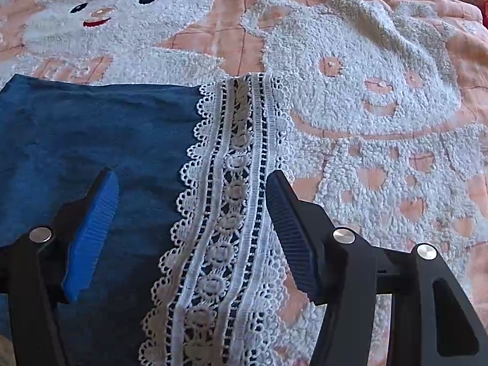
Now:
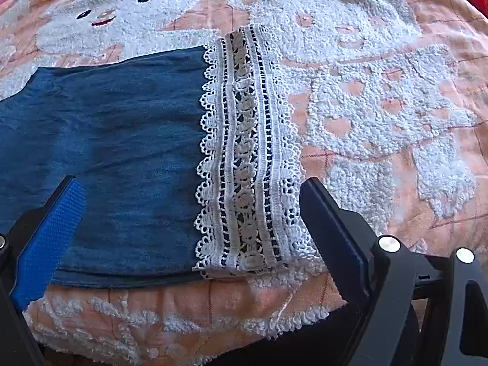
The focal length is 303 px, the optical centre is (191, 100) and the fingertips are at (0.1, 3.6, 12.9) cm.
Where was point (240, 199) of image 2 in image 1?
[196, 315]
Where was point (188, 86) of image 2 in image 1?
[171, 145]
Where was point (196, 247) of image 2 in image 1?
[139, 349]
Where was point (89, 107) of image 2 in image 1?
[55, 145]
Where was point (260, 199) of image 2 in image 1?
[222, 327]
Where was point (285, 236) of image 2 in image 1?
out of view
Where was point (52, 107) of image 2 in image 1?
[18, 133]
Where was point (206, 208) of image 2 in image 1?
[156, 309]
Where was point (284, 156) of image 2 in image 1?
[265, 277]
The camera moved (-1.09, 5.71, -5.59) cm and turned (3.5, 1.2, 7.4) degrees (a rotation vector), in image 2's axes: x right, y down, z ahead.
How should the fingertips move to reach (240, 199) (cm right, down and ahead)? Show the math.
Match in image 1: (196, 315)
Lens distortion: too large to triangulate
Depth by eye ≈ 17.1 cm
Right of the camera ≈ 2.9 cm
Down from the camera ≈ 5.9 cm
From the fingertips = (right, down, depth) − fingertips = (2.9, 5.9, 17.1) − (0.1, 3.6, 12.9) = (2.8, 2.3, 4.2) cm
Between the fingers? no
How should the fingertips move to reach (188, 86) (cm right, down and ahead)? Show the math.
Match in image 1: (171, 145)
Lens distortion: small
With the camera's turn undone = (171, 145) rotated by (-3.5, -1.2, -7.4) degrees = (172, 167)
Shift in y = 167 − 86 = 81 px
Pixels from centre = 167 − 100 = 67 px
Depth = (focal length × move down − pixels from centre × move ahead) ÷ shift = (303 × 5.71 − 67 × (-5.59)) ÷ 81 = (1730.13 − (-374.53)) ÷ 81 = 2104.66 ÷ 81 = 26.0 cm
Right of the camera = (x − centre x) × depth ÷ focal length = (188 − 191) × 26.0 ÷ 303 = -0.3 cm
Down from the camera = (y − centre y) × depth ÷ focal length = (86 − 100) × 26.0 ÷ 303 = -1.2 cm
From the fingertips = (right, down, depth) − fingertips = (-0.3, -1.2, 26.0) − (0.1, 3.6, 12.9) = (-0.4, -4.8, 13.1) cm
Between the fingers? no
